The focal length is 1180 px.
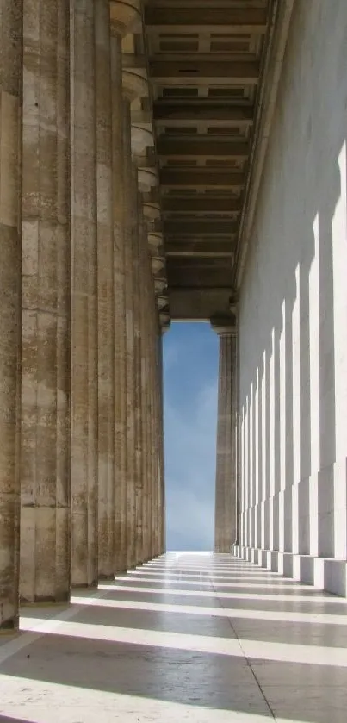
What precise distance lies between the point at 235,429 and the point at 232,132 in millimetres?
22338

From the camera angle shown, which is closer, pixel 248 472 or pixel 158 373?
pixel 248 472

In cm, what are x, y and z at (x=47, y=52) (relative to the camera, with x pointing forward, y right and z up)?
(1730, -185, 454)

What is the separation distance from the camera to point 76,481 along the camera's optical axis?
21234mm

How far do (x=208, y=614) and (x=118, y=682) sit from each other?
241 inches

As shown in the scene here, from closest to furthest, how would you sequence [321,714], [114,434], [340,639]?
[321,714]
[340,639]
[114,434]

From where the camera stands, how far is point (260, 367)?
4534 centimetres

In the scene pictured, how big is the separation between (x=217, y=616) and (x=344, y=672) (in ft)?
17.8

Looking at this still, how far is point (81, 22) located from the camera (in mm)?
25969

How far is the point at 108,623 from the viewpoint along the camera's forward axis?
1242cm

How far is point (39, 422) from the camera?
53.6 ft

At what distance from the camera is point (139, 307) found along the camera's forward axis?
1694 inches

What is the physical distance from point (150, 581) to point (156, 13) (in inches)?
801

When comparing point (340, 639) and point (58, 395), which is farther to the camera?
point (58, 395)

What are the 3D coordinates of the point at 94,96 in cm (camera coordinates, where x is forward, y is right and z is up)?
(2558, -172, 575)

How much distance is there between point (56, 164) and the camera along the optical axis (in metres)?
16.9

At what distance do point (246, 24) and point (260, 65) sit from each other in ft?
8.18

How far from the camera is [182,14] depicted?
37281 mm

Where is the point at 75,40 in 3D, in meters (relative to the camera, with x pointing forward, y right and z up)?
(25.62, -2.14, 6.98)

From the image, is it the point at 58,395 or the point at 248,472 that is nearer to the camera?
the point at 58,395

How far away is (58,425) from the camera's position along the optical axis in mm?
16578

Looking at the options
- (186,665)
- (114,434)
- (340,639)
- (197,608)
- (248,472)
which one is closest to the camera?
(186,665)

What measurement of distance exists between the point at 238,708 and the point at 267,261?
1415 inches
